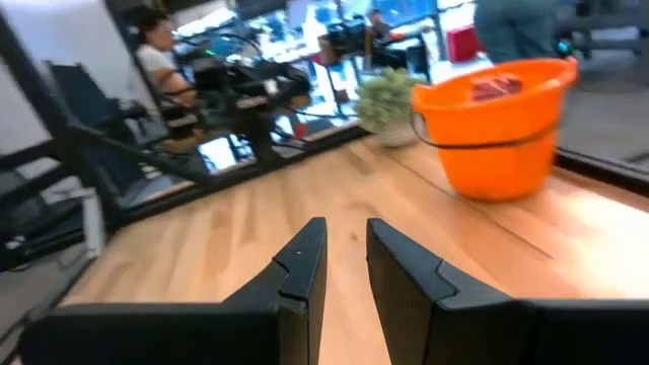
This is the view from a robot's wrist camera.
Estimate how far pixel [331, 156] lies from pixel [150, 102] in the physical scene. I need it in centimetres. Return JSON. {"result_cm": 156.5}
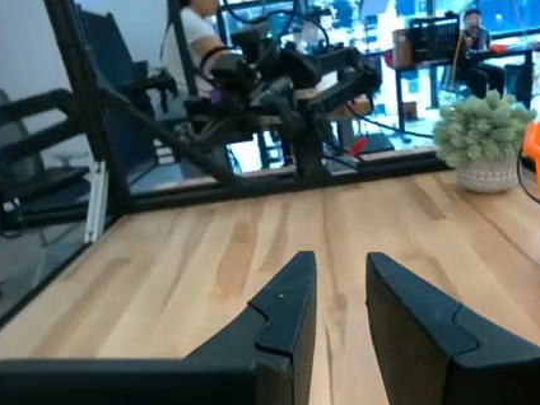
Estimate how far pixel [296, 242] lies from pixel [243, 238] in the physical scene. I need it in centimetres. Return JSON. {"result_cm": 8.6}
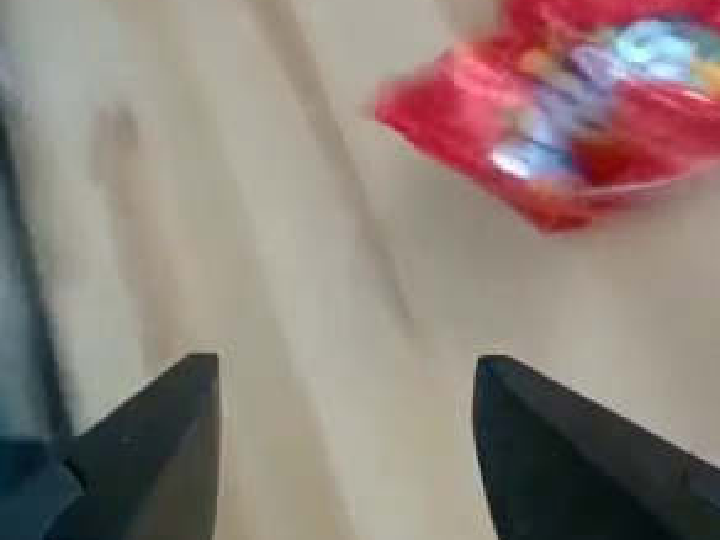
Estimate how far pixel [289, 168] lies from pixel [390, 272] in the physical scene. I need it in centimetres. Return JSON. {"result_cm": 5.3}
